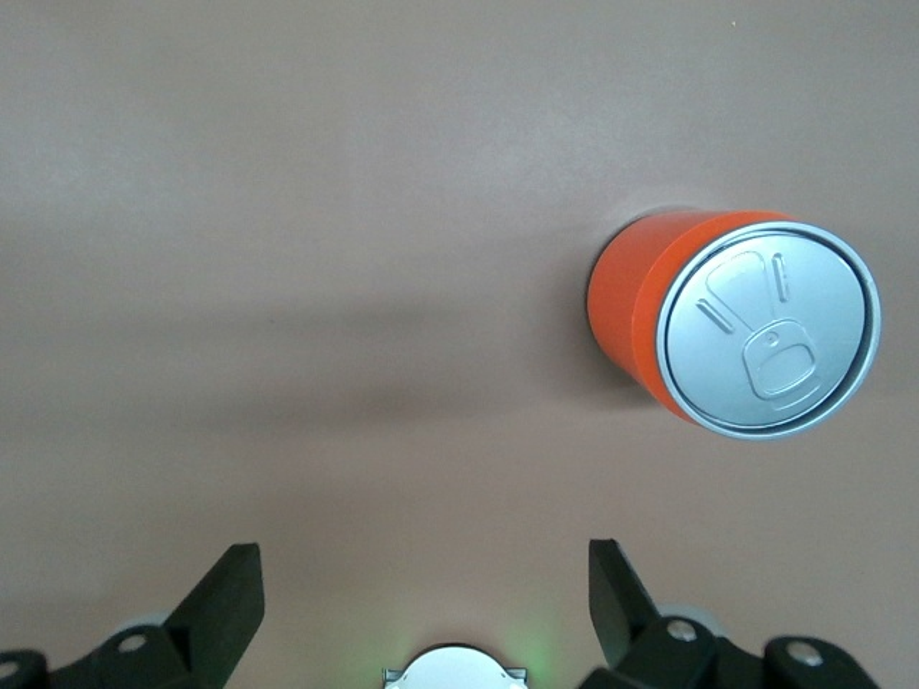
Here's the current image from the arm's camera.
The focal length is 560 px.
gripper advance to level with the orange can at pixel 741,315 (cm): 25.1
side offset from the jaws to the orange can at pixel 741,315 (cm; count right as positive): 21.9
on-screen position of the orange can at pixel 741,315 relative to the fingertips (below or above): above
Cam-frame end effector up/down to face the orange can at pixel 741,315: up
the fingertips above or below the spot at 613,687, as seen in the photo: above
